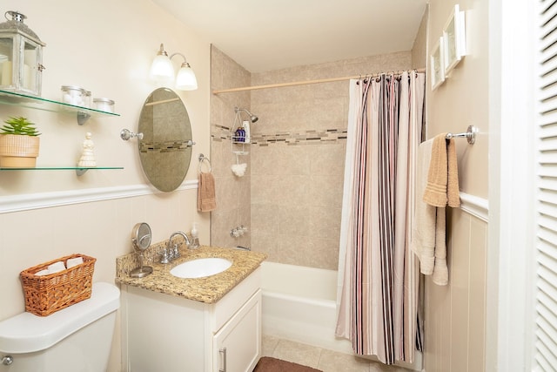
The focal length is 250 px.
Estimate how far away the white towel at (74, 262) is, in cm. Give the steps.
Opposite edges: (66, 264), (83, 259)
Actual size: about 7.7 cm
Size in pixels = sqrt((83 - 66)^2 + (264 - 259)^2) = 18 px
Distance = focal length * actual size / size in pixels = 250 * 7.7 / 18 = 106.9 cm
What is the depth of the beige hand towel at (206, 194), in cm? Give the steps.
Opposite edges: (206, 172), (206, 212)
Actual size: about 31.2 cm
Size in pixels = 212 - 172 = 40 px
Distance = focal length * actual size / size in pixels = 250 * 31.2 / 40 = 195.0 cm
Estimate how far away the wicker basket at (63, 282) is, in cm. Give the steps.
Opposite edges: (20, 284), (96, 260)
Actual size: about 30.5 cm
Size in pixels = sqrt((96 - 20)^2 + (284 - 260)^2) = 80 px
Distance = focal length * actual size / size in pixels = 250 * 30.5 / 80 = 95.3 cm
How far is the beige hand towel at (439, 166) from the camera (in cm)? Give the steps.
Opposite edges: (439, 134), (442, 207)
Actual size: about 28.7 cm
Size in pixels = sqrt((442 - 439)^2 + (207 - 134)^2) = 73 px
Distance = focal length * actual size / size in pixels = 250 * 28.7 / 73 = 98.3 cm
